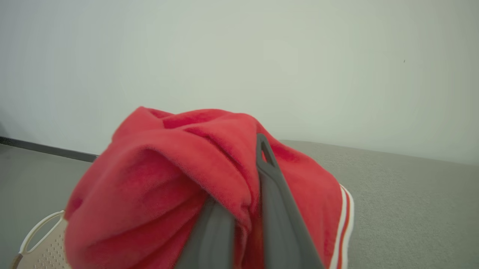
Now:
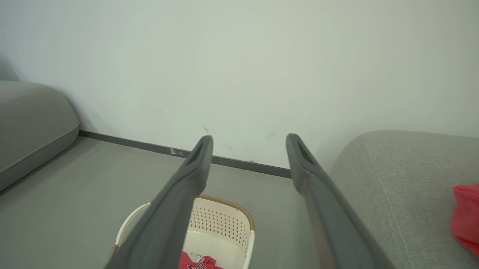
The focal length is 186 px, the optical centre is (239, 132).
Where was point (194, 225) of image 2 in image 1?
hidden
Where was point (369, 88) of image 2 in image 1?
[275, 105]
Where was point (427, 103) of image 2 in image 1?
[317, 118]
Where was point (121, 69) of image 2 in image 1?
[41, 68]
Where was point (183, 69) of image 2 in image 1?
[111, 74]
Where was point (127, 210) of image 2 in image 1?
[37, 222]
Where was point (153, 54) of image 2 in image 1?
[79, 57]
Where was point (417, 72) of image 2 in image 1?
[307, 94]
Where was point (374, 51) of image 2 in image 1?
[276, 75]
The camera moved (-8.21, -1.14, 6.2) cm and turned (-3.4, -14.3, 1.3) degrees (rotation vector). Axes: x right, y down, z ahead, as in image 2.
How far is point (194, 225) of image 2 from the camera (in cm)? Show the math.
Same point in image 1: hidden, so can't triangulate
Depth by eye ≈ 55.5 cm
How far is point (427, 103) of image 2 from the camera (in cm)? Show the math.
Same point in image 1: (317, 118)
Lens distortion: too large to triangulate
Depth by eye ≈ 44.3 cm
